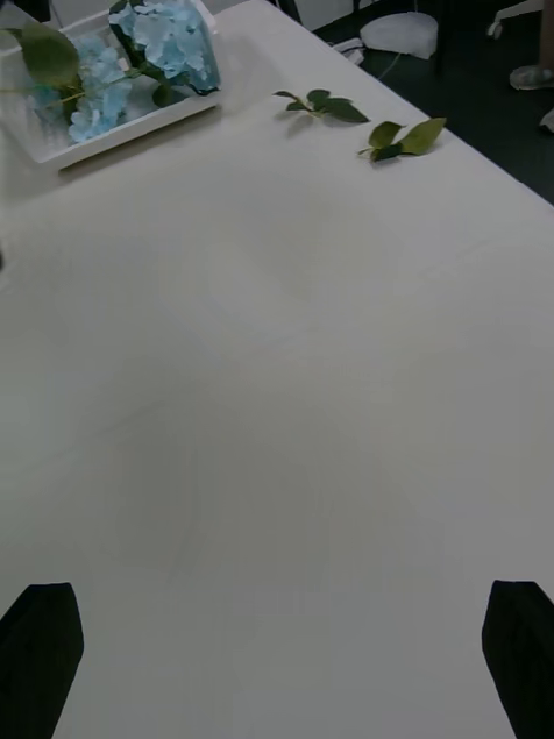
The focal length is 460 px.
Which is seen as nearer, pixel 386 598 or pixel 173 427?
pixel 386 598

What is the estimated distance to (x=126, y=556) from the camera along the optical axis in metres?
0.400

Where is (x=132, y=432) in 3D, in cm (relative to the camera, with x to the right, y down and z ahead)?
(-14.9, 6.5, 46.7)

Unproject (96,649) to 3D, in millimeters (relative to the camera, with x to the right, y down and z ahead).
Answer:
(-147, 228, 364)

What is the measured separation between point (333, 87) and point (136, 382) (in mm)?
585

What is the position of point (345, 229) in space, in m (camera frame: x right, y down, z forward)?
(0.083, -0.171, 0.561)

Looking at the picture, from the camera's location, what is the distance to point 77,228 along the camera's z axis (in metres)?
0.676

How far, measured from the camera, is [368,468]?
0.400m

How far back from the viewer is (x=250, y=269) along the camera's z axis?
556mm

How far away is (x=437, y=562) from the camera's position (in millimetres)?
350

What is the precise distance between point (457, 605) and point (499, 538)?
0.199ft

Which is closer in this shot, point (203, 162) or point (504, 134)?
point (203, 162)

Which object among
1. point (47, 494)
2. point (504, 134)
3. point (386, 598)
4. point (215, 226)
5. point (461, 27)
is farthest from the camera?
point (461, 27)

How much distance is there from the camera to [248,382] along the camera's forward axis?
47.1 centimetres

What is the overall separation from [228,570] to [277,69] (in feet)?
2.718

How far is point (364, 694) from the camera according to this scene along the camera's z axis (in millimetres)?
316

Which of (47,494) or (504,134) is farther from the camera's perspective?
(504,134)

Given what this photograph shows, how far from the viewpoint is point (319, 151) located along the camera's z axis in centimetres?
65.5

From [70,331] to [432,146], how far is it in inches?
20.90

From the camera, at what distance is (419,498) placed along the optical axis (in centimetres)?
37.7

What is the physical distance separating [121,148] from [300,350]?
0.547 metres

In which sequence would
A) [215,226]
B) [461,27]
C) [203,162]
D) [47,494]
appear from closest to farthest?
[47,494] < [215,226] < [203,162] < [461,27]

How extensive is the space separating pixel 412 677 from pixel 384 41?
266.6cm
